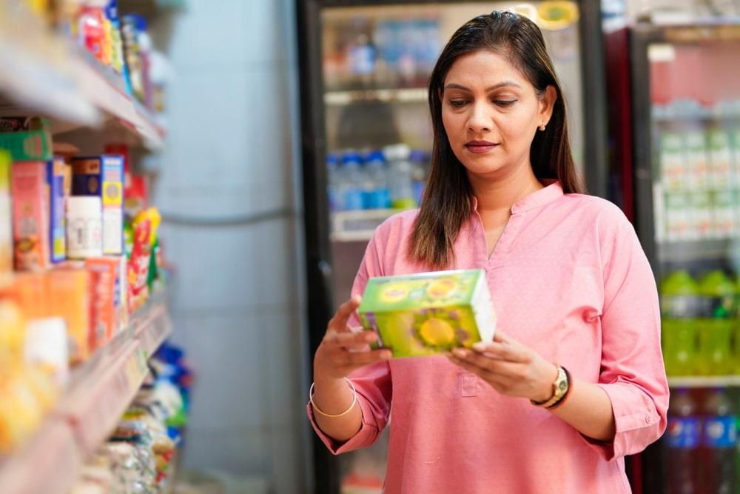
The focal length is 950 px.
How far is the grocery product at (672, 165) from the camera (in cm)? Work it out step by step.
Edges: (672, 133), (672, 190)
True span: about 22.4 cm
Apparent span = 190 - 133 = 57 px
Depth = focal length * true span / apparent span = 950 * 22.4 / 57 = 373.3 cm
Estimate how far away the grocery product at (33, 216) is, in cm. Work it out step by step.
Edges: (30, 160), (31, 270)
True span: about 17.2 cm
Apparent span = sqrt((31 - 30)^2 + (270 - 160)^2) = 110 px
Depth = focal length * true span / apparent span = 950 * 17.2 / 110 = 148.5 cm
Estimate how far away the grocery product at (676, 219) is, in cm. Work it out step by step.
Edges: (674, 192), (676, 240)
True span: about 18.9 cm
Apparent span = sqrt((676 - 674)^2 + (240 - 192)^2) = 48 px
Depth = focal length * true span / apparent span = 950 * 18.9 / 48 = 374.1 cm
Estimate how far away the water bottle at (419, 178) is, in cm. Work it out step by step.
Edges: (417, 149), (417, 206)
True span: about 23.3 cm
Apparent span = 206 - 149 = 57 px
Depth = focal length * true span / apparent span = 950 * 23.3 / 57 = 388.3 cm
